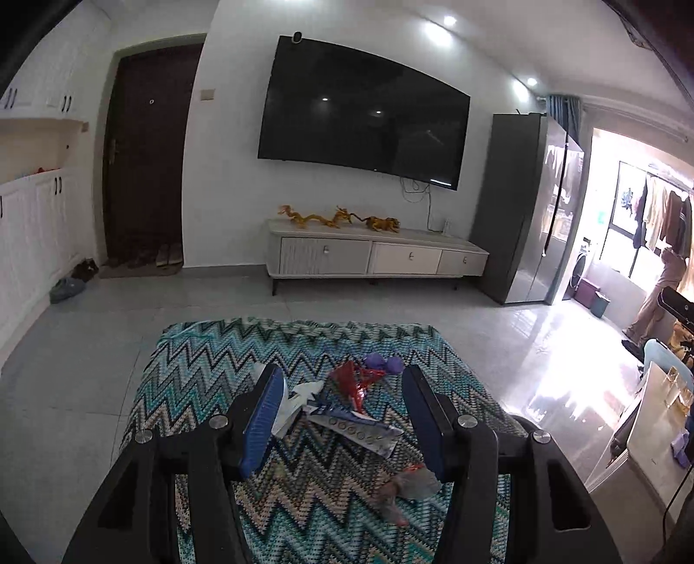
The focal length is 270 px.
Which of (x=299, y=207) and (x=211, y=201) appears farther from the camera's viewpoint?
(x=299, y=207)

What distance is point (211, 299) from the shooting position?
147.8cm

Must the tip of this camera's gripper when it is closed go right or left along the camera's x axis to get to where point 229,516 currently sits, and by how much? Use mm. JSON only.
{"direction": "left", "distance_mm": 26}

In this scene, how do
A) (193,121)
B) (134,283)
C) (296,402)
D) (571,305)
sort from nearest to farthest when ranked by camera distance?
1. (296,402)
2. (193,121)
3. (134,283)
4. (571,305)

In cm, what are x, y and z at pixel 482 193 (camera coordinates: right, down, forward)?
(130.0, -101.4, 208.9)

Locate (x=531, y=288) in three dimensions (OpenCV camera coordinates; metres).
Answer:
(1.787, -0.131, 2.075)

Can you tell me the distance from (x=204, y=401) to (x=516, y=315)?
232.5 centimetres

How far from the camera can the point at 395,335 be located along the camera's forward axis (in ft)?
1.81

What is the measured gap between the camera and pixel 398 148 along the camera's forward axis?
1630mm

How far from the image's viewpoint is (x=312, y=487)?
253 millimetres

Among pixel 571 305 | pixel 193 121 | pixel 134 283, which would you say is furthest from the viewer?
pixel 571 305

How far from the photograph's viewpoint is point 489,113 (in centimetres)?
171.3

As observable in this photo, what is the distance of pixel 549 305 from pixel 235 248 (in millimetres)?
3123

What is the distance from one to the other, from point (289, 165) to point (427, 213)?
1165 mm

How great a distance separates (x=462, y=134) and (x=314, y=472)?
7.683 feet

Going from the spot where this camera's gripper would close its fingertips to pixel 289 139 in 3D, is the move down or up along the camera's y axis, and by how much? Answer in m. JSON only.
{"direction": "up", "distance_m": 1.017}

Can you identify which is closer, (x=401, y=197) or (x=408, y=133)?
(x=408, y=133)

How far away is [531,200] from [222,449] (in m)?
2.34

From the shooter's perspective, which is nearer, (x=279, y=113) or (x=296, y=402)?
(x=296, y=402)

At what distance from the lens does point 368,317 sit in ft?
5.09

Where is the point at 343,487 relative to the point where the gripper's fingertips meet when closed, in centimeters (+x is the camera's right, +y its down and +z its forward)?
(0.1, 18.1, 12.8)

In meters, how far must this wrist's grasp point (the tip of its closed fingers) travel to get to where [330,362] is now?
0.33

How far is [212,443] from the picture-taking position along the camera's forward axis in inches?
2.60

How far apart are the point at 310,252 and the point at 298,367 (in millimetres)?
1203

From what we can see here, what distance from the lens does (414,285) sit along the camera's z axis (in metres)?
2.12

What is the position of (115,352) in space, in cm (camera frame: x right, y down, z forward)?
(-108.3, 23.9, 91.6)

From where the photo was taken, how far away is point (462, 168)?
192.6 cm
